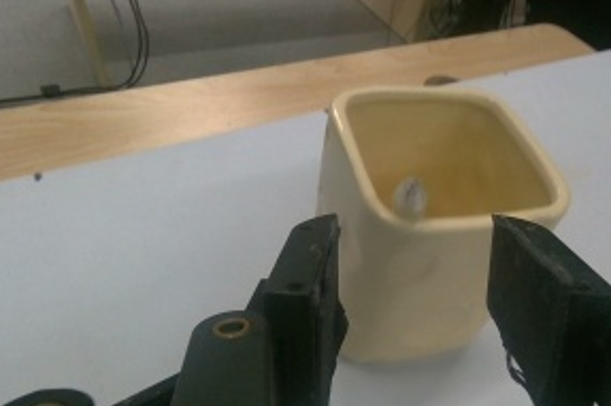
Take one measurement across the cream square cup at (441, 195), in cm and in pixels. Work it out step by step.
Real size ~ 12.1 cm
Opposite edges: (422, 87), (468, 340)
Size in pixels = sqrt((468 - 422)**2 + (340 - 87)**2) = 257 px
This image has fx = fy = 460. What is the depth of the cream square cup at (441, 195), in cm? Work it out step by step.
Depth = focal length * real size / size in pixels = 460 * 12.1 / 257 = 21.7 cm
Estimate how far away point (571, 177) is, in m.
0.36
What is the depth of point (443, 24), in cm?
166.5
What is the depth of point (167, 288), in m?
0.24
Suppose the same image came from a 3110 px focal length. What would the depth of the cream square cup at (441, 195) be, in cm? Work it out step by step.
Depth = focal length * real size / size in pixels = 3110 * 12.1 / 257 = 146.4 cm
